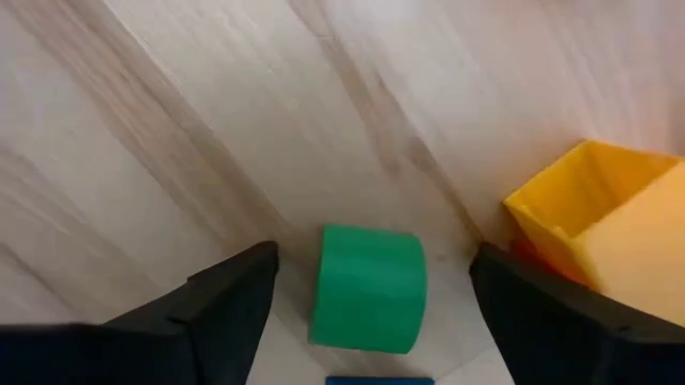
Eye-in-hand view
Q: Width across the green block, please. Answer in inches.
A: 1.1 inches.
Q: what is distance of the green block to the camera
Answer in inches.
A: 3.5 inches.
